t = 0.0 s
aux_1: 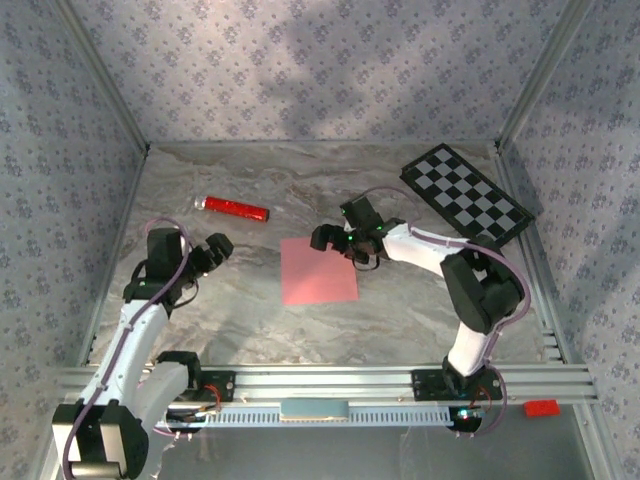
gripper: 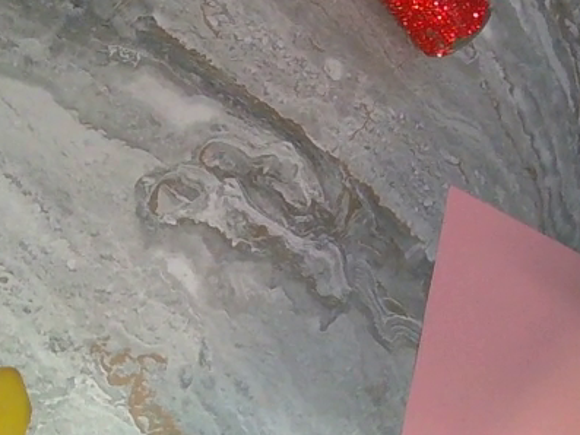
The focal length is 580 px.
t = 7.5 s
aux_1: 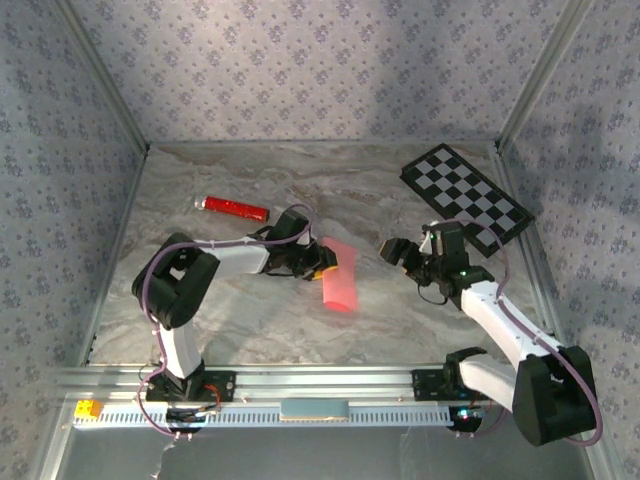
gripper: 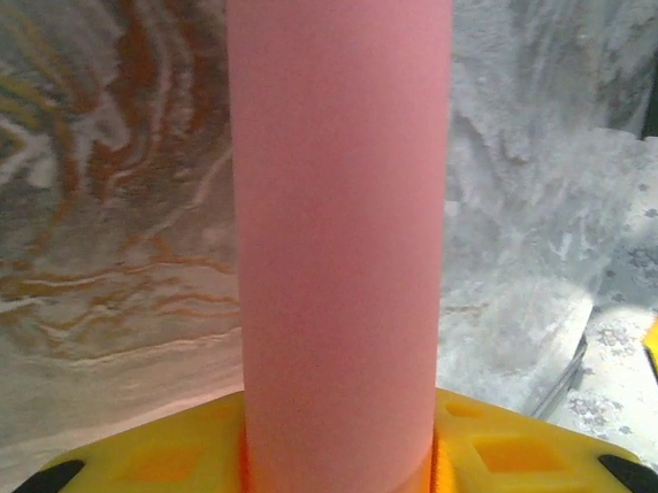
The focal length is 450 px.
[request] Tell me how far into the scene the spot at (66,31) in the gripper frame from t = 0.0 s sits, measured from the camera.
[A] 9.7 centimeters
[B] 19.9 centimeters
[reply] [B]
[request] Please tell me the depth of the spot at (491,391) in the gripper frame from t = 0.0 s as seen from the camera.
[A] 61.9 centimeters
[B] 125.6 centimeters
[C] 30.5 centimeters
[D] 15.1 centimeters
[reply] [C]
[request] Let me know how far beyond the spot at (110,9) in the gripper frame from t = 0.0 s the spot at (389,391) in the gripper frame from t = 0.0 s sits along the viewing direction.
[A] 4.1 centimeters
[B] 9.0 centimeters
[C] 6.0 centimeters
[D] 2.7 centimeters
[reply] [C]
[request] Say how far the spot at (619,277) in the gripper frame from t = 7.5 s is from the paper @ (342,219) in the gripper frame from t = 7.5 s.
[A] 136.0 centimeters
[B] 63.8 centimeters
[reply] [B]
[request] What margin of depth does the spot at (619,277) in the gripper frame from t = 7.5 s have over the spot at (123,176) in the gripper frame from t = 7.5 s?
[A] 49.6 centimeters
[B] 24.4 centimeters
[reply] [A]
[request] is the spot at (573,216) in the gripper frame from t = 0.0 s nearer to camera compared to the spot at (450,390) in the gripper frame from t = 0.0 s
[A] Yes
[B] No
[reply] [B]
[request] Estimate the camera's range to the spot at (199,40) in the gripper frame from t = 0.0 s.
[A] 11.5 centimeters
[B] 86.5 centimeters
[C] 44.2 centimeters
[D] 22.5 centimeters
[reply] [D]
